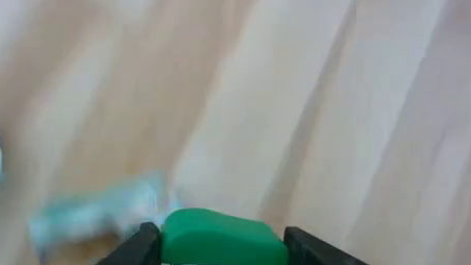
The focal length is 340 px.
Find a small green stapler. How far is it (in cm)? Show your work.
Position in the image: (221, 256)
Edge pixels: (162, 256), (287, 256)
Size in the image = 287 - 162 = 125 px
Real size: about 3.7 cm
Depth = focal length * real size / size in the image = 340 * 3.7 / 125 = 10.1 cm
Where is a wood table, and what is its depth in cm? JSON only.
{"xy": [398, 115], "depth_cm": 22.0}
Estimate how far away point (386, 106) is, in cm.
21.8
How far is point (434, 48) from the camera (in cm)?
22.9
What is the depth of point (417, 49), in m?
0.23
